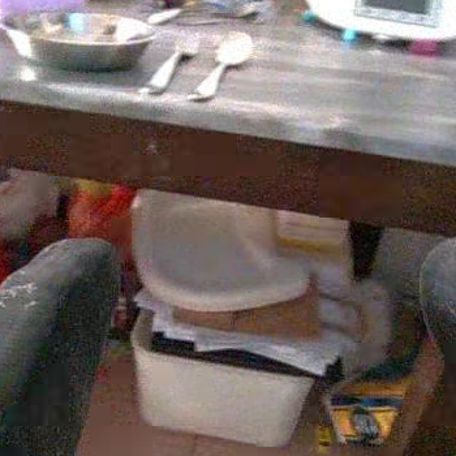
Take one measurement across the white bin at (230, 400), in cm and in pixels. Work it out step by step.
Physical size ≈ 31.7 cm
Endpoints: (135, 362), (295, 427)
Apparent size = √((295 − 135)² + (427 − 362)²) = 173 px
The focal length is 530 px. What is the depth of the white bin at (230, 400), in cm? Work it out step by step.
Depth = focal length × physical size / apparent size = 530 × 31.7 / 173 = 97.1 cm
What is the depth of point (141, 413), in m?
1.030
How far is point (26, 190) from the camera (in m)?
1.096
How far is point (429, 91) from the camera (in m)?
0.559
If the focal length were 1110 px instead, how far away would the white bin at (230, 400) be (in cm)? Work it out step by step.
Depth = focal length × physical size / apparent size = 1110 × 31.7 / 173 = 203.4 cm
